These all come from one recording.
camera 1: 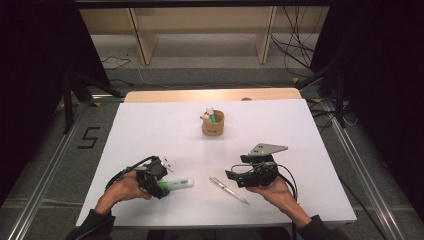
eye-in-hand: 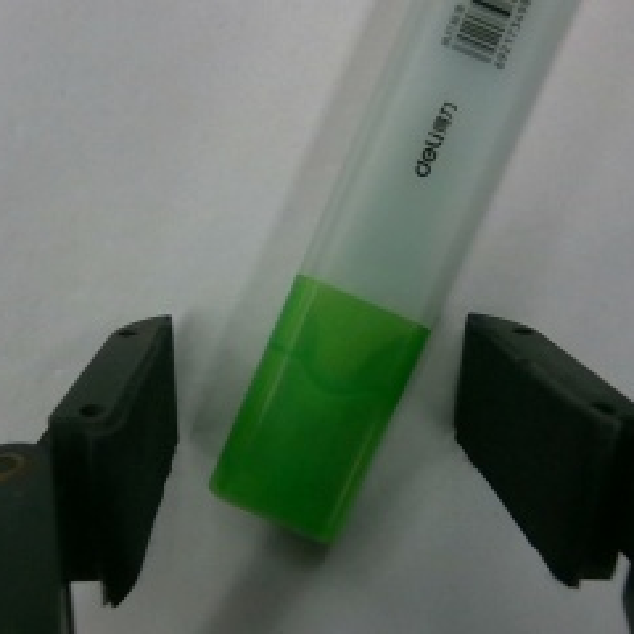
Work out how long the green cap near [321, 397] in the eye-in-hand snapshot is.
4 centimeters
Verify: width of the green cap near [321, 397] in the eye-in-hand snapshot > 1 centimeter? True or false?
true
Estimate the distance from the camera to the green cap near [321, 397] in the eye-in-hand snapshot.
10 centimeters
